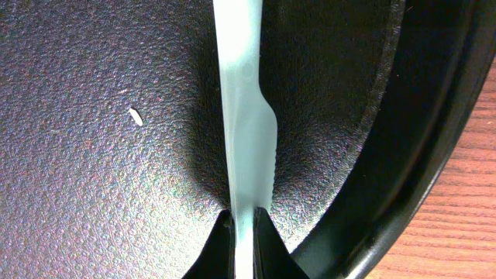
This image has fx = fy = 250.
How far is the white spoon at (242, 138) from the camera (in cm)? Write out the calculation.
Real size ≈ 1.9 cm
Edges: (225, 140), (276, 136)
Size in pixels = √((276 − 225)² + (140 − 136)²) = 51 px
Distance = focal length × real size ÷ size in pixels = 250 × 1.9 ÷ 51 = 9.3 cm
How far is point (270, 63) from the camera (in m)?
0.086
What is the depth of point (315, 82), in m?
0.088
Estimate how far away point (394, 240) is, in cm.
10.1
